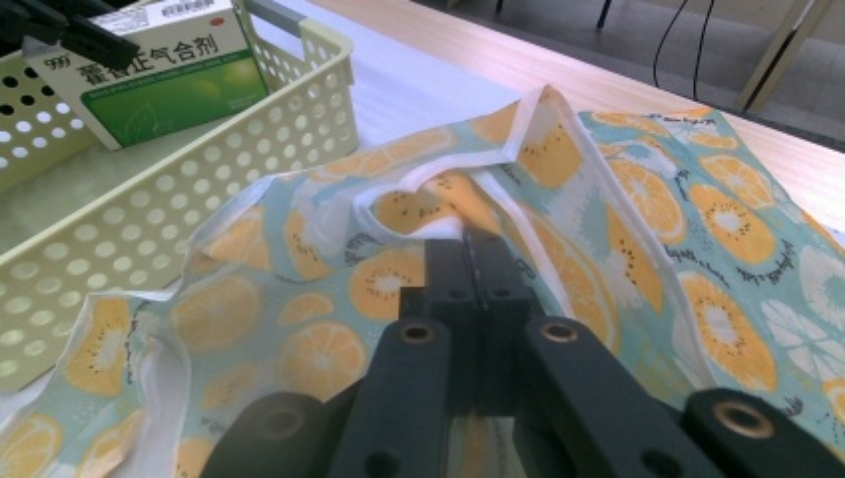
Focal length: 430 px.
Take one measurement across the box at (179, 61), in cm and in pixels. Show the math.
True size ~ 14.2 cm
Endpoints: (60, 97), (247, 41)
Size in the image = sqrt((247 - 60)**2 + (97 - 41)**2) = 195 px
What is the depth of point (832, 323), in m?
0.211
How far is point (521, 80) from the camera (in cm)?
40.0
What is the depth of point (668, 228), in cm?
23.6
